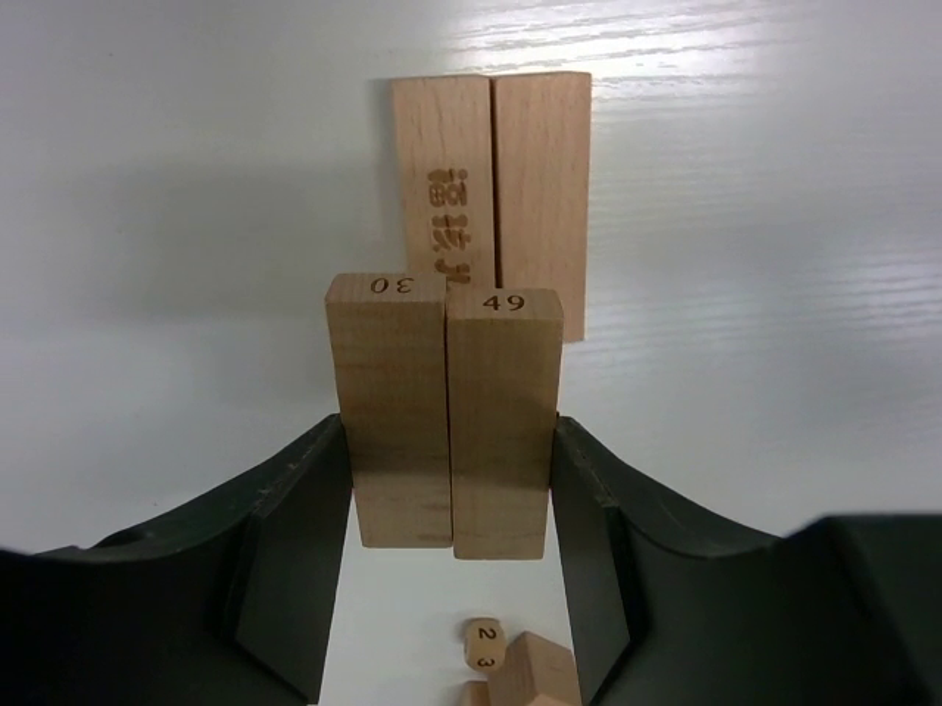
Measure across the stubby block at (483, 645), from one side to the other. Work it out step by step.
Real span ≈ 1.7 cm
Edge pixels: (464, 645), (505, 645)
Span in pixels = 505 - 464 = 41 px
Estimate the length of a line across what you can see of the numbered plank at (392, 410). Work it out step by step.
Real span ≈ 2.4 cm
Edge pixels: (340, 411), (446, 409)
Span in pixels = sqrt((446 - 340)^2 + (411 - 409)^2) = 106 px
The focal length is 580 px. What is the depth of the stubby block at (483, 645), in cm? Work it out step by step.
Distance from the camera = focal length * real span / span in pixels = 580 * 1.7 / 41 = 24.0 cm
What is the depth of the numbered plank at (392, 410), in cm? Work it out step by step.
Distance from the camera = focal length * real span / span in pixels = 580 * 2.4 / 106 = 13.1 cm
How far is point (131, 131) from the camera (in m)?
0.148
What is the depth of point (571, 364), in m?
0.195
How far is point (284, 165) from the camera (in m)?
0.156
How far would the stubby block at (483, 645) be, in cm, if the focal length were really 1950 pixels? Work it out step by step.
Distance from the camera = focal length * real span / span in pixels = 1950 * 1.7 / 41 = 80.9 cm
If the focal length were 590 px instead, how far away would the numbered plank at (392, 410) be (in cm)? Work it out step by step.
Distance from the camera = focal length * real span / span in pixels = 590 * 2.4 / 106 = 13.4 cm
